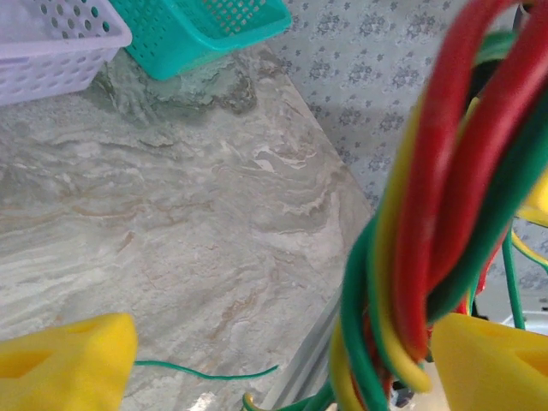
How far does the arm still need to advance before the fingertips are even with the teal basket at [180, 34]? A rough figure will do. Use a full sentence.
For the fingertips to be even with the teal basket at [180, 34], the arm must advance 29 centimeters.
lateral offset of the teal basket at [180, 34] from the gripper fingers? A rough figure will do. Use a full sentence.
The side-to-side move that centers the gripper on the teal basket at [180, 34] is 10 centimeters left.
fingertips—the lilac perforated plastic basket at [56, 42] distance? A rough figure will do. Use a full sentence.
The gap between the jaw tips and the lilac perforated plastic basket at [56, 42] is about 26 centimeters.
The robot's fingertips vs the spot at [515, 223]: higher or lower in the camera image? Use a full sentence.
The robot's fingertips are lower in the camera image.
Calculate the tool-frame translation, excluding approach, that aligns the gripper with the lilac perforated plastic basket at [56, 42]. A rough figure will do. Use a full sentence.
Aligning the claw with the lilac perforated plastic basket at [56, 42] in the gripper's own frame takes 16 centimeters left and 7 centimeters up.
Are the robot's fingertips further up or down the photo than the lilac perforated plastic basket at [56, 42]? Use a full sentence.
The robot's fingertips are further down in the photo.
